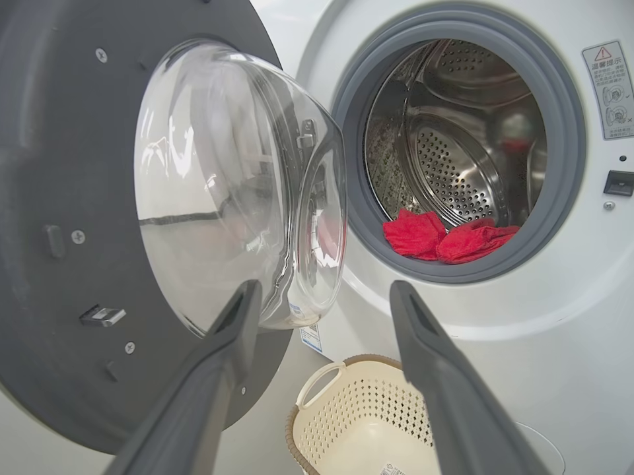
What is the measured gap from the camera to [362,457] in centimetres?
51.9

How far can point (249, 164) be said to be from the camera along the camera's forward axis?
0.25 m

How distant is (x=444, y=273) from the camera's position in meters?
0.44

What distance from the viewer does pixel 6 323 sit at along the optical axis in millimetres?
139

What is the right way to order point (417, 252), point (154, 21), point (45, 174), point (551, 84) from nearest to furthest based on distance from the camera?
1. point (45, 174)
2. point (154, 21)
3. point (551, 84)
4. point (417, 252)

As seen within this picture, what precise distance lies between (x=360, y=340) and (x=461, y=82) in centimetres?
52.3

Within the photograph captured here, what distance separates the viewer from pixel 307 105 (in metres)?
0.31

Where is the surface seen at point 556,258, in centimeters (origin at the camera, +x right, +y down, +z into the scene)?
(25.1, 2.2, 33.4)

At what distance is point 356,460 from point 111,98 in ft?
1.91

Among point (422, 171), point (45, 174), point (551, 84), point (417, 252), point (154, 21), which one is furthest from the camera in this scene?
point (422, 171)

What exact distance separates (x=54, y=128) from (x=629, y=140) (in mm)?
402

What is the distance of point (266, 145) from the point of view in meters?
0.26

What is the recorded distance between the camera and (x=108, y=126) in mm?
175

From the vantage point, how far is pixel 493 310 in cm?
40.5

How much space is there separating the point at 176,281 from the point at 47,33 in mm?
150

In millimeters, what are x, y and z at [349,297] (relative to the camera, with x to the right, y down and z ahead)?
(57, 105, 569)

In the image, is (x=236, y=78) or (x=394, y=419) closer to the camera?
(x=236, y=78)

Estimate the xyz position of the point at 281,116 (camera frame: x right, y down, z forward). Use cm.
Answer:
(-3.1, -10.6, 27.9)

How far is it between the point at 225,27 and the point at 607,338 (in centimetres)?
46.6

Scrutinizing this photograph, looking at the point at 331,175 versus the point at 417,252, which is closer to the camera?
the point at 331,175

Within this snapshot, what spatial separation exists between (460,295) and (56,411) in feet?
1.40

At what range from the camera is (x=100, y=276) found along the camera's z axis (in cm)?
17.2
